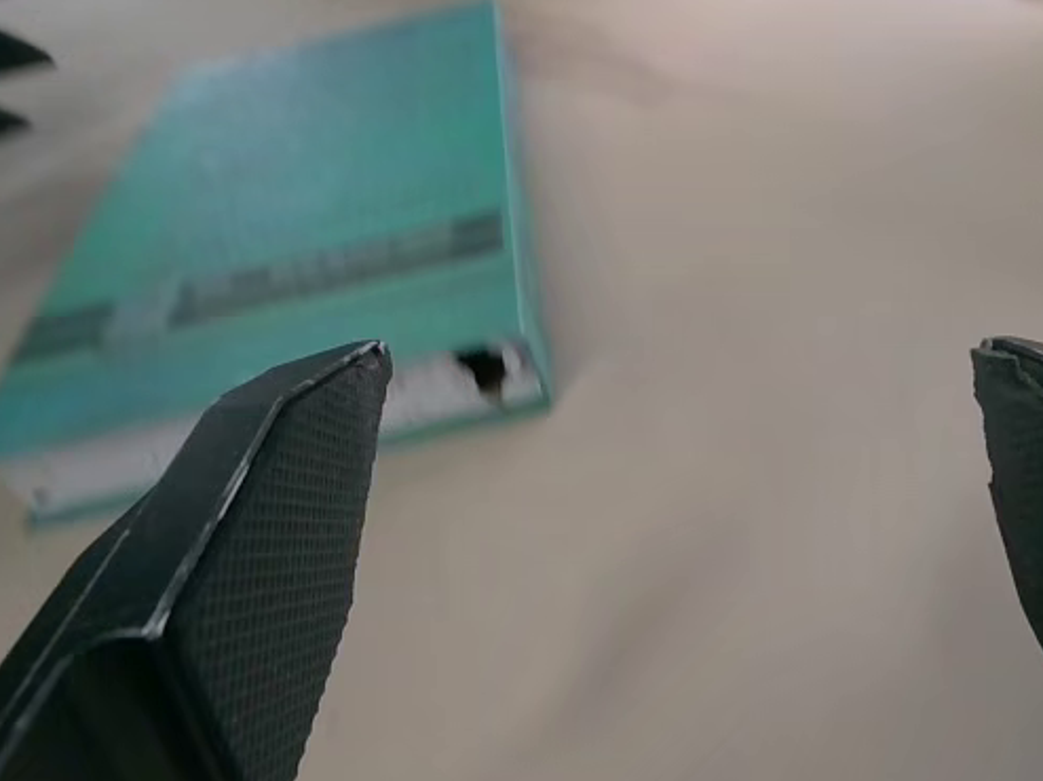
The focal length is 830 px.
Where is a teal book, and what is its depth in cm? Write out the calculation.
Pixel: (279, 220)
Endpoints: (32, 319), (523, 202)
Size in pixels = √((523 - 32)² + (319 - 202)²) = 505 px
True size ≈ 15.3 cm
Depth = focal length · true size / size in pixels = 830 · 15.3 / 505 = 25.1 cm
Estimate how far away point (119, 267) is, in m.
0.261
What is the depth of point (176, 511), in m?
0.063
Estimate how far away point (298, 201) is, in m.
0.274
